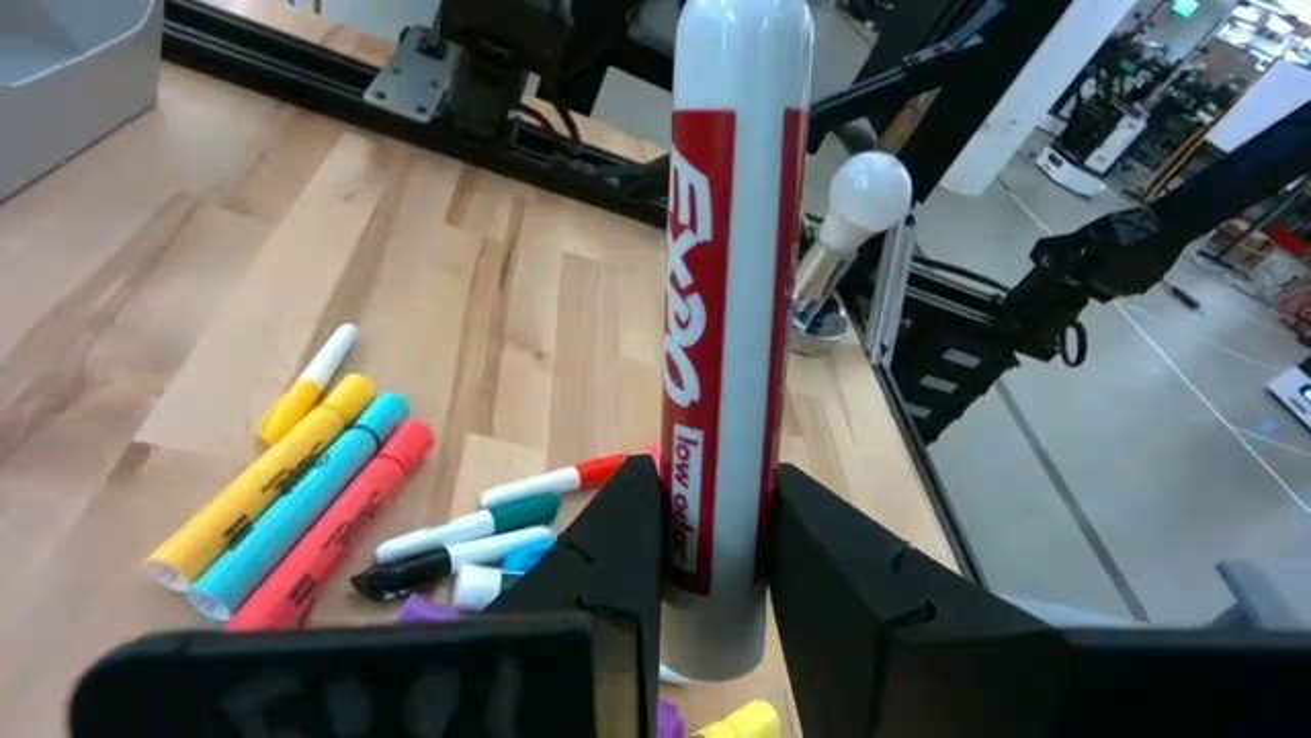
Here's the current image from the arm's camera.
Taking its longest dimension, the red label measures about 2.5 in.
